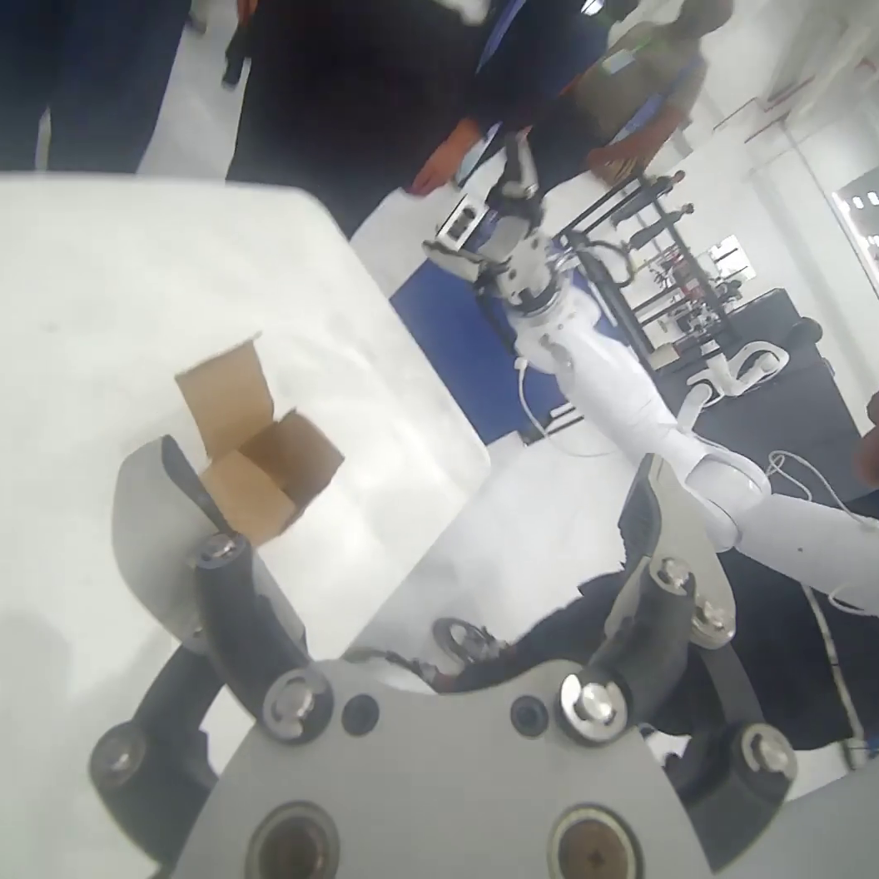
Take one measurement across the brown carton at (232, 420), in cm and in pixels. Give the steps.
Physical size: about 14.5 cm
Edges: (191, 368), (302, 511)
Size in pixels = sqrt((302 - 191)^2 + (511 - 368)^2) = 181 px
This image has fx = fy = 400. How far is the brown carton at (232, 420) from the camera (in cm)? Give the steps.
Depth = focal length * physical size / size in pixels = 400 * 14.5 / 181 = 32.0 cm
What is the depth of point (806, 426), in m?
3.561
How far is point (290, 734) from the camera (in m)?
0.052
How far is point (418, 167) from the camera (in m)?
0.826
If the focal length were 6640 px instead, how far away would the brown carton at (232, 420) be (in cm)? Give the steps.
Depth = focal length * physical size / size in pixels = 6640 * 14.5 / 181 = 531.9 cm
